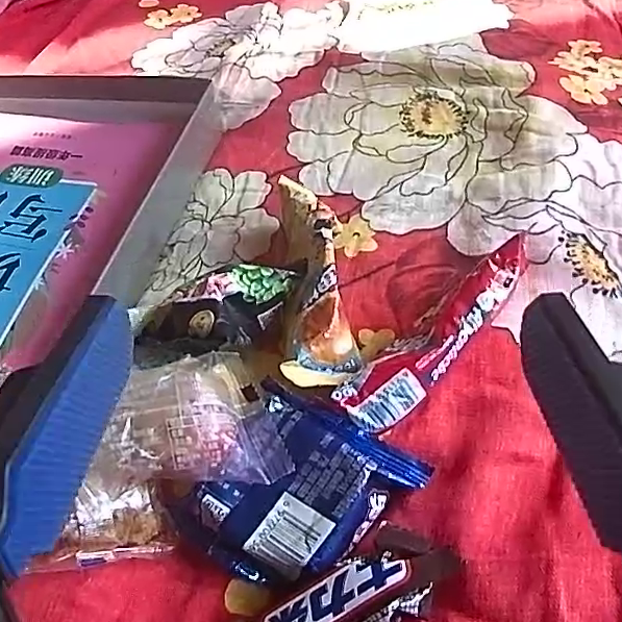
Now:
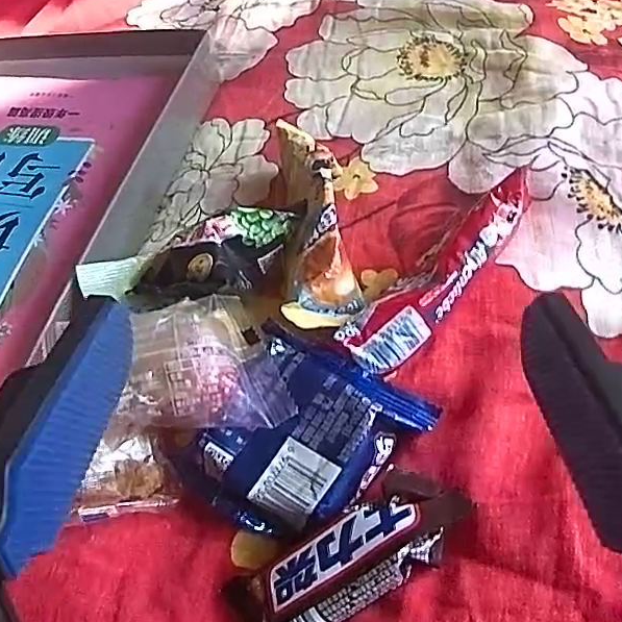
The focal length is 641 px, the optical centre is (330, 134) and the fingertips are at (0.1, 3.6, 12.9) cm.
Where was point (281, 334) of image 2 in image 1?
[280, 392]
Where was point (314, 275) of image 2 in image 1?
[313, 334]
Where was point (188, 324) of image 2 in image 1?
[189, 382]
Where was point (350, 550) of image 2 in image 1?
[342, 602]
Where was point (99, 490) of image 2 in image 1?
[97, 536]
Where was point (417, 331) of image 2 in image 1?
[412, 393]
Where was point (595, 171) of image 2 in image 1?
[591, 235]
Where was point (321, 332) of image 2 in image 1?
[319, 391]
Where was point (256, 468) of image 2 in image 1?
[252, 520]
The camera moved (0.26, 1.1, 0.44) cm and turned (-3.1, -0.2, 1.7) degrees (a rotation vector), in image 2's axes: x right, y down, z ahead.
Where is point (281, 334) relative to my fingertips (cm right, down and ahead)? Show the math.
Same point in image 1: (280, 392)
Lens distortion: too large to triangulate
Depth by eye ≈ 22.1 cm
Right of the camera ≈ -1.7 cm
Down from the camera ≈ 7.2 cm
Offset = (right, down, depth) - fingertips = (-1.7, 7.2, 22.1) - (0.1, 3.6, 12.9) = (-1.8, 3.6, 9.2) cm
Is that point where the fingertips would close? no
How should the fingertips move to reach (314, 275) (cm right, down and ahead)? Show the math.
Same point in image 1: (313, 334)
Lens distortion: too large to triangulate
Depth by eye ≈ 23.7 cm
Right of the camera = (x - centre x) · depth / focal length = (314 - 330) · 23.7 / 641 = -0.6 cm
Down from the camera = (y - centre y) · depth / focal length = (275 - 134) · 23.7 / 641 = 5.2 cm
Offset = (right, down, depth) - fingertips = (-0.6, 5.2, 23.7) - (0.1, 3.6, 12.9) = (-0.7, 1.6, 10.8) cm
Is that point where the fingertips would close? no
